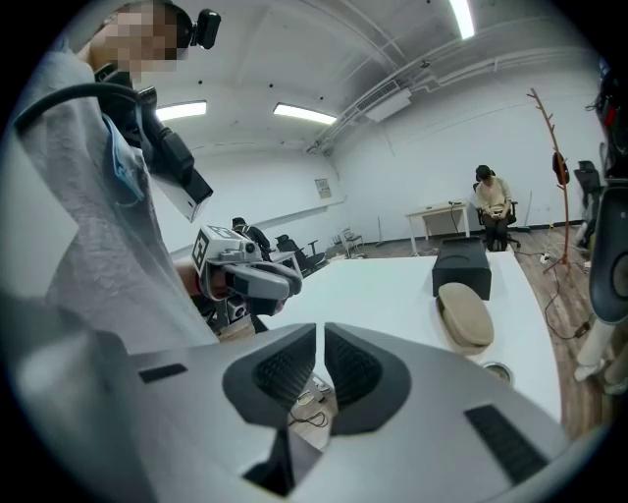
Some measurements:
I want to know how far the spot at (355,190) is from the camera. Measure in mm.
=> It's about 3632mm away.
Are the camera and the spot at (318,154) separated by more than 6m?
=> No.
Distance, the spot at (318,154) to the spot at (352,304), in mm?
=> The distance is about 4130mm.
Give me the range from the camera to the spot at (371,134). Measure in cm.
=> It's 279.2cm away.
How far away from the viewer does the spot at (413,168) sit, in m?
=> It's 2.466m away.
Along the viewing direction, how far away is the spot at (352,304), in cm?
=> 44.3cm.
